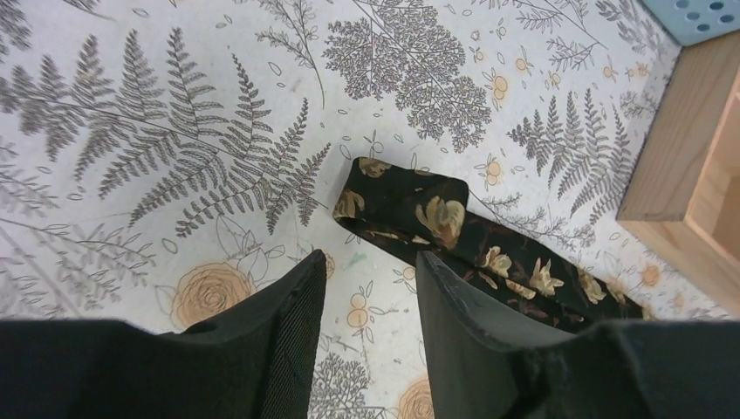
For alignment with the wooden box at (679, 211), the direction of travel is right.
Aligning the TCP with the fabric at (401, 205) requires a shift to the right.
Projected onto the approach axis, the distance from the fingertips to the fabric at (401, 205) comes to 1.6 inches.
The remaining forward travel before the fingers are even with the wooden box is 3.4 inches.
